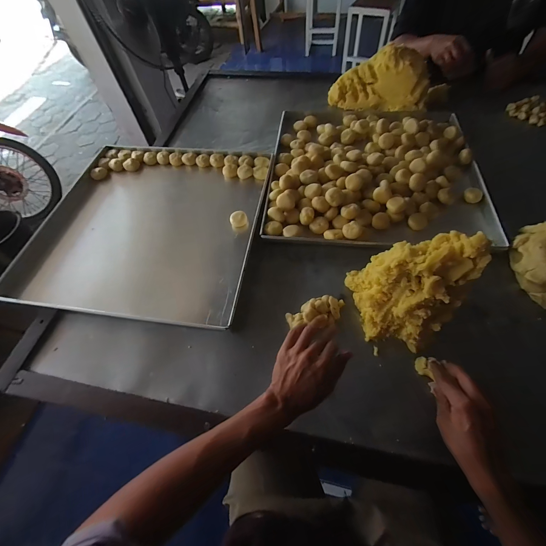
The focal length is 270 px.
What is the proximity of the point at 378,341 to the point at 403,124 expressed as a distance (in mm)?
625

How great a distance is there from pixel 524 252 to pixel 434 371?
31.3 cm

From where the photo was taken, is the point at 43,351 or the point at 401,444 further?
the point at 43,351

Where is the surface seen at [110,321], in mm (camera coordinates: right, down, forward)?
(-329, 97, 554)

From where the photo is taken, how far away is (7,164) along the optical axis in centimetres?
168.4

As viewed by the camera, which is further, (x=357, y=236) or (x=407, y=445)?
(x=357, y=236)

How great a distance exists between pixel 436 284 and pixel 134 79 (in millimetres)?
1737

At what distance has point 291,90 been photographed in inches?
38.31

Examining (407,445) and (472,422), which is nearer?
(472,422)

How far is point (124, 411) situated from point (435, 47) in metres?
1.363

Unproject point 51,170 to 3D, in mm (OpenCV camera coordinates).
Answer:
(-1472, -684, 1828)

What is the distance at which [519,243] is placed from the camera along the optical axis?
0.528 m

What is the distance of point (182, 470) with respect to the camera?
0.304 m

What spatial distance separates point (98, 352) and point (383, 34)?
2.757 m

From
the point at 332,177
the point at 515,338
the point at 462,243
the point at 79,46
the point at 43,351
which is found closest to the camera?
the point at 462,243

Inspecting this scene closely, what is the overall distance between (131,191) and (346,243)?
653mm

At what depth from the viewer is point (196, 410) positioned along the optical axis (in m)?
0.448

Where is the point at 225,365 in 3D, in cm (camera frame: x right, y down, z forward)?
(-8.5, 16.5, 48.6)

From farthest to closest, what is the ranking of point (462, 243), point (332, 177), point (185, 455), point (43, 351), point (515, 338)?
point (332, 177), point (43, 351), point (515, 338), point (462, 243), point (185, 455)

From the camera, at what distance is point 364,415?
1.408 ft

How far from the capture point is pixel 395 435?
1.327 feet

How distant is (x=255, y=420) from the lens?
0.349 m

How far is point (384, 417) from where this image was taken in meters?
0.420
